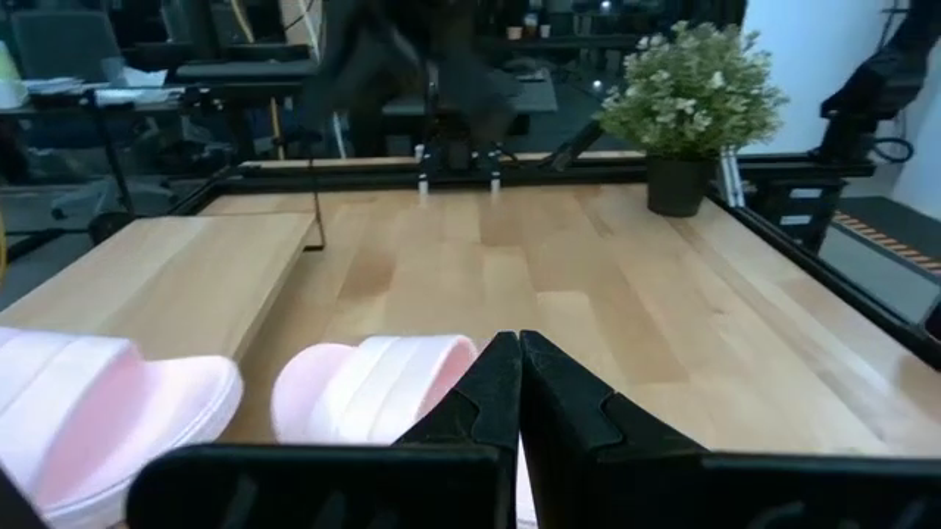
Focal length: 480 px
Question: Where do I need to move, side to side and up and down, to be pointing at the slide itself at column 103, row 409? Tell me briefly.
Answer: 17.7 cm to the left and 7.6 cm down.

Question: Is the slide itself at column 103, row 409 still farther away than 15 cm along the line the tool tip is pointing? Answer yes or no.
Answer: no

